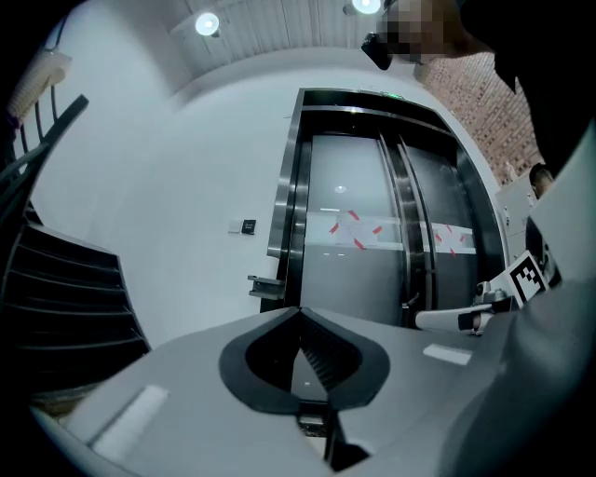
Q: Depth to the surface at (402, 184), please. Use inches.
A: 38.9in
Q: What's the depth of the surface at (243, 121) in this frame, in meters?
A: 1.197m
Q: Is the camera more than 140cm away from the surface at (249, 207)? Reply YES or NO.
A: NO
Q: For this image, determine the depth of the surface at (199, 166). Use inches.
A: 41.9in
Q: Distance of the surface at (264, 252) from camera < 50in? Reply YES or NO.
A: YES
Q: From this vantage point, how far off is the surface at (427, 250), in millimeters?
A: 817mm
